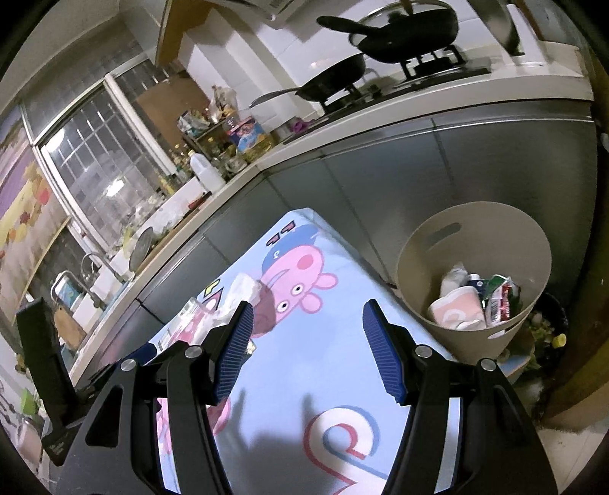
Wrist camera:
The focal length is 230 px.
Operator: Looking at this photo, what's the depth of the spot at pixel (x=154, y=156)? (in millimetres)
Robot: 1198 mm.
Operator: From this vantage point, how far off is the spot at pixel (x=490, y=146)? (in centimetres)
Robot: 30.9 cm.
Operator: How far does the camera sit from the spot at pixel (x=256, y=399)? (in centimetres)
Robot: 23.3 cm.
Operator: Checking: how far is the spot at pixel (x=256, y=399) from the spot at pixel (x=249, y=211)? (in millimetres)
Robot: 828 mm.
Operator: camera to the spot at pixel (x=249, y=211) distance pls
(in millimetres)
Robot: 967 mm.
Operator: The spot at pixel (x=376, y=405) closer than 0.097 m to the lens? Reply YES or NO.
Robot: NO.
